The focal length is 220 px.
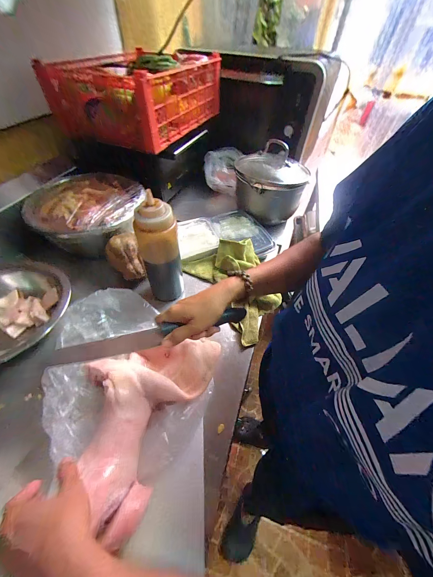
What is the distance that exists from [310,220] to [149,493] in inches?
43.84

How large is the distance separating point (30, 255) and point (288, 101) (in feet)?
3.144

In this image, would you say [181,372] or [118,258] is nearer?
[181,372]

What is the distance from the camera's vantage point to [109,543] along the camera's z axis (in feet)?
0.797

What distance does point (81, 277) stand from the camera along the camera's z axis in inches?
24.75

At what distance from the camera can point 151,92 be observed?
1.557ft

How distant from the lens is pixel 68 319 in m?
0.403

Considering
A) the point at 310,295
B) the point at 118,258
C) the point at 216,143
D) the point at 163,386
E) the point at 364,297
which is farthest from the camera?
the point at 216,143

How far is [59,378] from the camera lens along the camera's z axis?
0.362 meters

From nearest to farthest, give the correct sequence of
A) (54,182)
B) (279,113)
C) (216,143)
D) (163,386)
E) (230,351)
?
(163,386), (230,351), (54,182), (279,113), (216,143)

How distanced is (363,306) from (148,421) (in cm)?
33.0

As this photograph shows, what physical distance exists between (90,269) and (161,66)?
615mm

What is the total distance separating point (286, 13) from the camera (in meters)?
1.158

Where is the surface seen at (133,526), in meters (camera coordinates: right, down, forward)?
(-0.098, 0.282, 0.259)

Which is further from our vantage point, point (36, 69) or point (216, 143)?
point (216, 143)

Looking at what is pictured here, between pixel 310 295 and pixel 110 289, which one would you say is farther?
pixel 110 289

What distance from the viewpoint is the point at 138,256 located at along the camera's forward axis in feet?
1.678

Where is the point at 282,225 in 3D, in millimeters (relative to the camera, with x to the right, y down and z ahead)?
(216, -208, 718)

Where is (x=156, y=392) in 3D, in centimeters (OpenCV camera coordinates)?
(-9.7, 16.8, 35.3)

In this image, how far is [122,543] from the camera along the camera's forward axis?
25.1 cm

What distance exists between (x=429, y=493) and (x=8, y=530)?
1.074 ft

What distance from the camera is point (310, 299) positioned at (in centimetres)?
25.2

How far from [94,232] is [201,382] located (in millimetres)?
400
